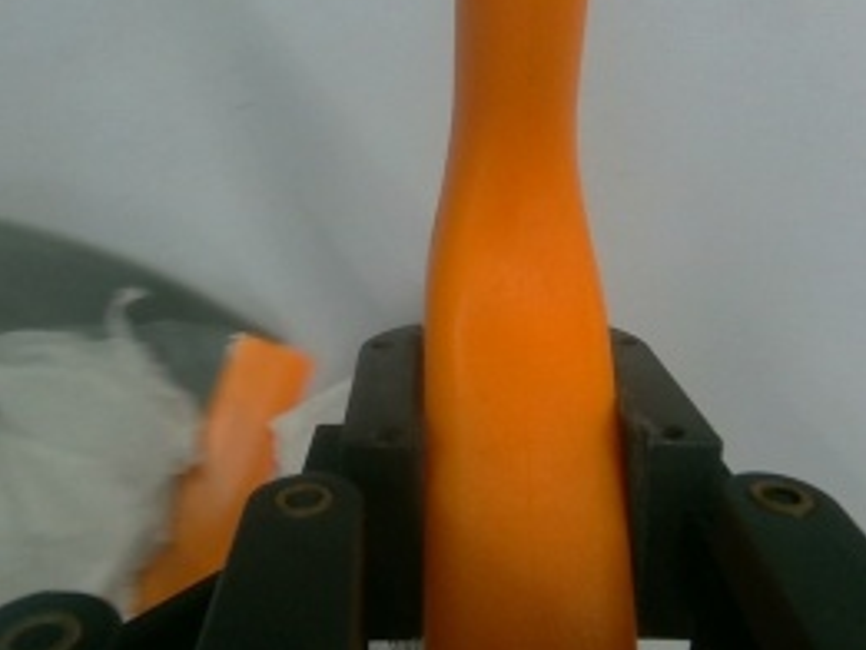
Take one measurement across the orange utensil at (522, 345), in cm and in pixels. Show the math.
True span ~ 2.4 cm
Edges: (423, 349), (612, 342)
Span in the image = sqrt((612 - 423)**2 + (349 - 342)**2) = 189 px
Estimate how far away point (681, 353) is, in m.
0.160
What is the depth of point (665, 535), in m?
0.078
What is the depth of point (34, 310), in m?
0.166
